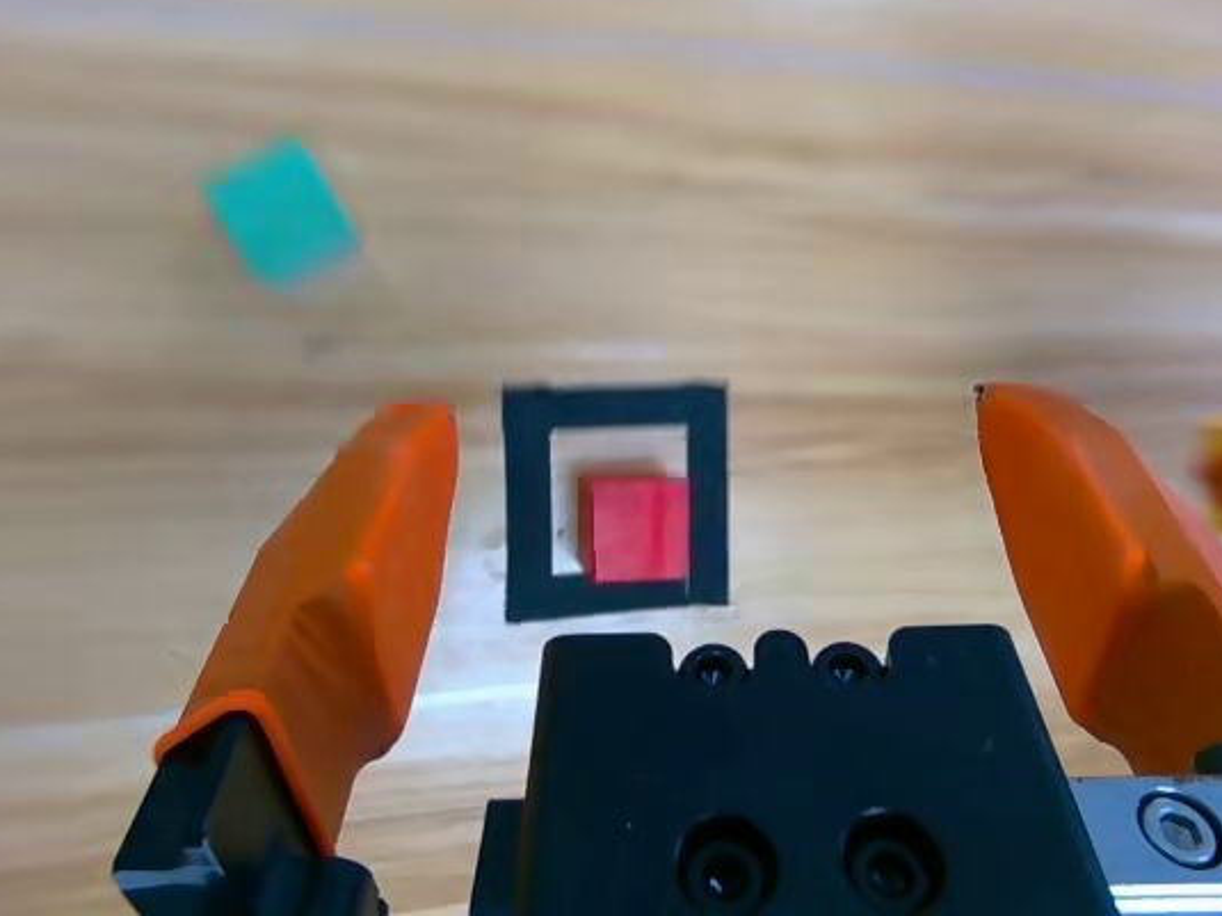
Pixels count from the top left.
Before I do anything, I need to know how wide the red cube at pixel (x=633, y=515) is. Something like 4.5 cm.
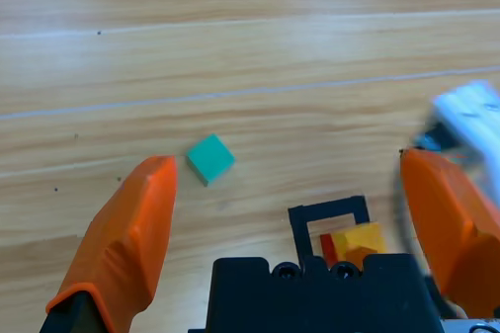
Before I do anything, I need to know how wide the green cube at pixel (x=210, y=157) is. Something like 4.4 cm.
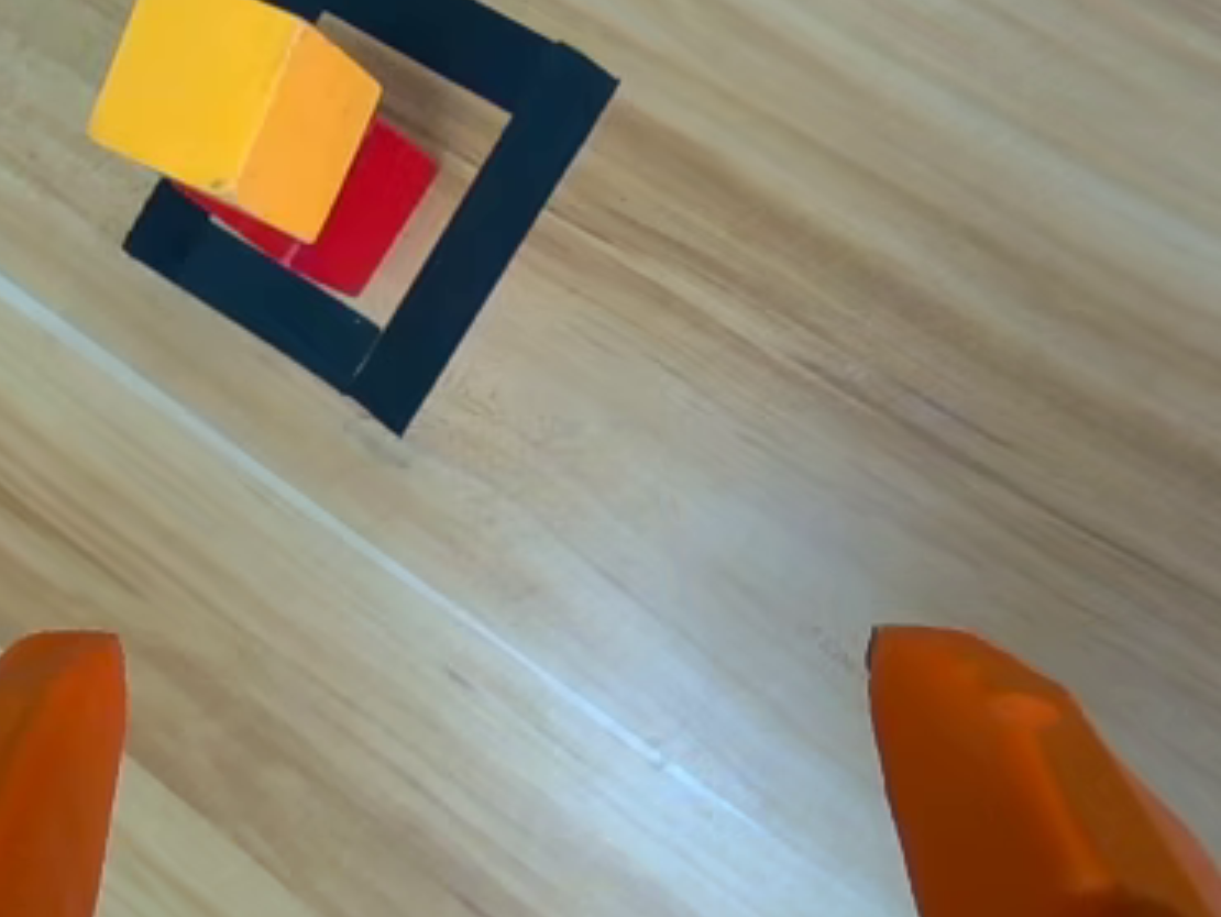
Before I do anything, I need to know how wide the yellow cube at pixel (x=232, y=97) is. Something like 5.3 cm.
